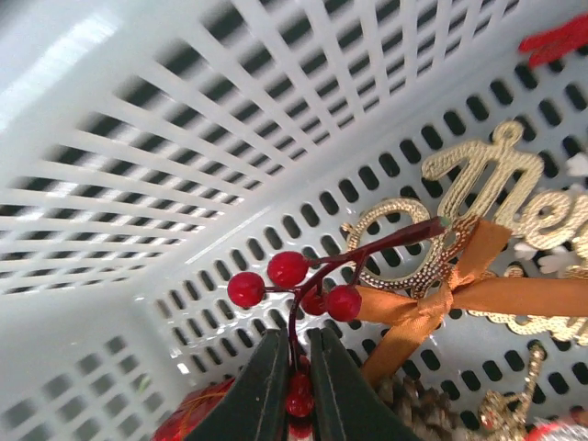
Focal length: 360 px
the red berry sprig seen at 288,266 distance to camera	9 centimetres
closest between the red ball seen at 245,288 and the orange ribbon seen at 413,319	The red ball
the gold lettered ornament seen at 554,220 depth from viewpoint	13 centimetres
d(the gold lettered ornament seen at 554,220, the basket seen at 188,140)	13 centimetres
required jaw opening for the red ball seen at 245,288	1 centimetre
